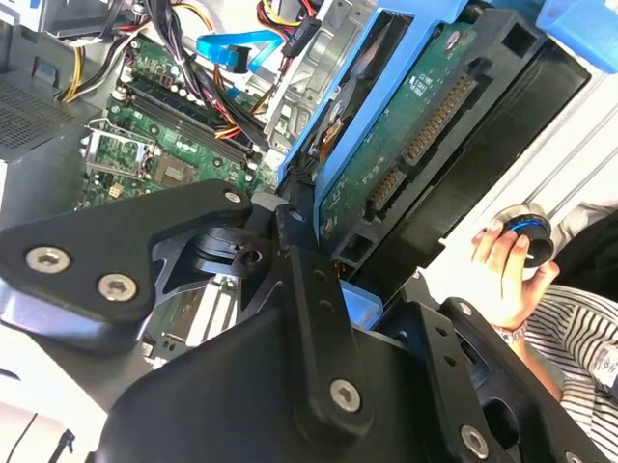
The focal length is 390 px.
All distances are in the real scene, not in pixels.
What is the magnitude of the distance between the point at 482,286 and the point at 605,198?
0.40 meters

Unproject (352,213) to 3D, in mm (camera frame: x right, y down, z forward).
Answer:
(13, -5, 112)

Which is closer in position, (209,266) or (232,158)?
(209,266)

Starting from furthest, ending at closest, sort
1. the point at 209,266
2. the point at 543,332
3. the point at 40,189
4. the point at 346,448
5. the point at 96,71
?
the point at 543,332
the point at 96,71
the point at 40,189
the point at 209,266
the point at 346,448

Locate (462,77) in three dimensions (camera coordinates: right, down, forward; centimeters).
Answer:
(3.7, -3.7, 9.1)

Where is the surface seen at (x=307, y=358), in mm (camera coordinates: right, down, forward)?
(0, 22, 66)

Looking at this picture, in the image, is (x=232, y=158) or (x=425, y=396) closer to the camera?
(x=425, y=396)

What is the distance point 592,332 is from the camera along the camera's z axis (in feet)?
2.20

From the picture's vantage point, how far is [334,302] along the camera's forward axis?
0.273ft

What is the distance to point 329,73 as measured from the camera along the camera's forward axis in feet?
1.25

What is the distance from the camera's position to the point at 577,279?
0.71 meters

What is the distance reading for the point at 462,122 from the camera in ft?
0.31

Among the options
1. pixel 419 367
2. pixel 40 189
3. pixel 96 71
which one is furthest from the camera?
pixel 96 71

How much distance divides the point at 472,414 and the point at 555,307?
81.3 cm

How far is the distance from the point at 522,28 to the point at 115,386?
0.11m

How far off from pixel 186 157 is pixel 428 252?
0.37 meters

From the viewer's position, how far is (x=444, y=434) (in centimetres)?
6.6

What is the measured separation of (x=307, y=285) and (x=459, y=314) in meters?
0.06

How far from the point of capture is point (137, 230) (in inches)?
3.11

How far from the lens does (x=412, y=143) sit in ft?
0.33

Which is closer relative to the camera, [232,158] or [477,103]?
[477,103]

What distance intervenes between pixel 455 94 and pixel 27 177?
360 millimetres

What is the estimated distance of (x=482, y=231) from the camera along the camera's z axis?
0.48 metres
